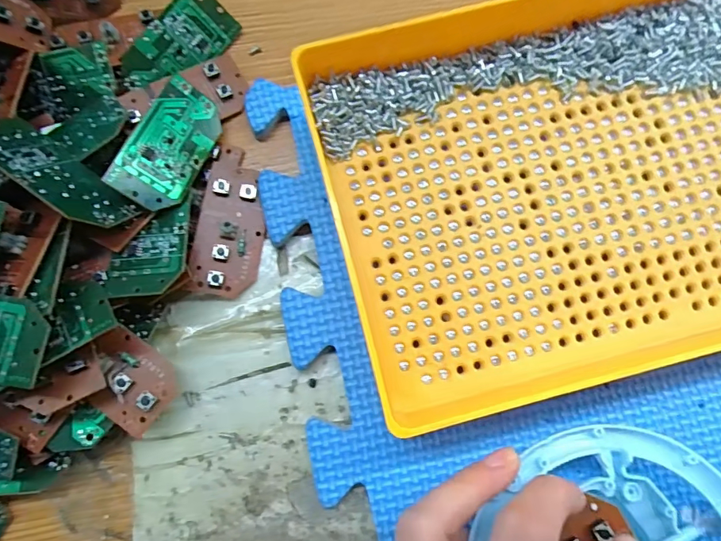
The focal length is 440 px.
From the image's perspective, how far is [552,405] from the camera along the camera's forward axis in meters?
0.183

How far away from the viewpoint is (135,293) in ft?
0.560

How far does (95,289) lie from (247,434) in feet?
0.277

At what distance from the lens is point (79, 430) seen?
0.171 meters

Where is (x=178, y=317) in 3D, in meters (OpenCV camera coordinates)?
(-0.081, 0.021, 0.197)

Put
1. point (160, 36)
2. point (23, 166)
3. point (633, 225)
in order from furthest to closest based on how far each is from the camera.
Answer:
1. point (160, 36)
2. point (633, 225)
3. point (23, 166)

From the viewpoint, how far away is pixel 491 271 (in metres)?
0.180

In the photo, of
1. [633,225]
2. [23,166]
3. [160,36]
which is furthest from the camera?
[160,36]

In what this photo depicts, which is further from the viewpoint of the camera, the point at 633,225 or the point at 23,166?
the point at 633,225

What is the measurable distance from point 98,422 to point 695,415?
0.239 m

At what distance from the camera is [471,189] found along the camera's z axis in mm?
187

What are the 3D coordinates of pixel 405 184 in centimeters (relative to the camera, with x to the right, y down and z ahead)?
(1.9, -3.6, 18.9)

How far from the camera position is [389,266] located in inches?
7.16

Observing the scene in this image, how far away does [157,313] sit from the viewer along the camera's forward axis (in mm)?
189

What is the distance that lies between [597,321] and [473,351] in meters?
0.051

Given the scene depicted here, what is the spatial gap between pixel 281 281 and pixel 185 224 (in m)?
0.048

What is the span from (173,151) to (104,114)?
1.39 inches

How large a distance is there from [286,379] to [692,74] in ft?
0.724

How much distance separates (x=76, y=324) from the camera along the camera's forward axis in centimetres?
16.2

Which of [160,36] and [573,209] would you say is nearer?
[573,209]

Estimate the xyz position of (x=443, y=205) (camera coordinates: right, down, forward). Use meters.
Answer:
(0.035, -0.027, 0.186)

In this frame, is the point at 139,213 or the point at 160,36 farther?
the point at 160,36

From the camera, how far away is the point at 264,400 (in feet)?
0.626
